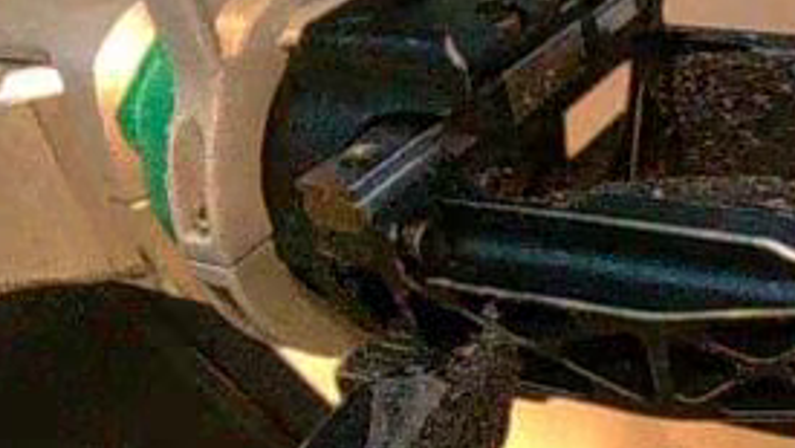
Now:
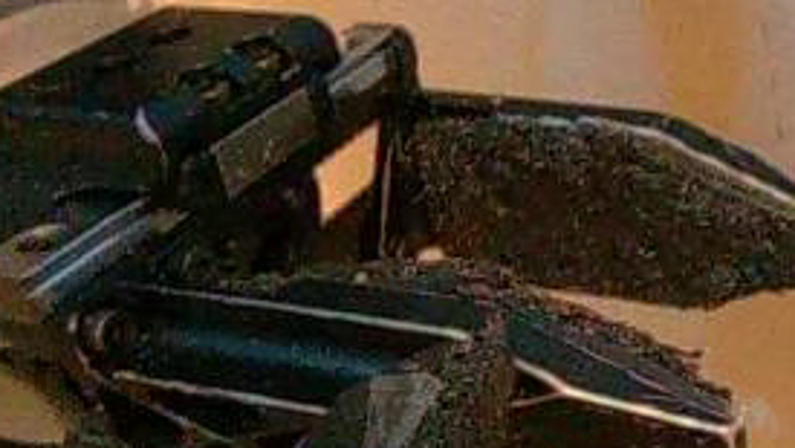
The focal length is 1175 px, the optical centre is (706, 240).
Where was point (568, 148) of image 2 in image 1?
moved
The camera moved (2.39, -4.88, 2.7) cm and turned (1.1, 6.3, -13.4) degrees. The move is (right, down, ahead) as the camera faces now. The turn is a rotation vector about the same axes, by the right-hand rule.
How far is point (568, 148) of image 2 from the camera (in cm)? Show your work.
Same point in image 1: it moved, so can't triangulate
Estimated depth ≈ 16.7 cm
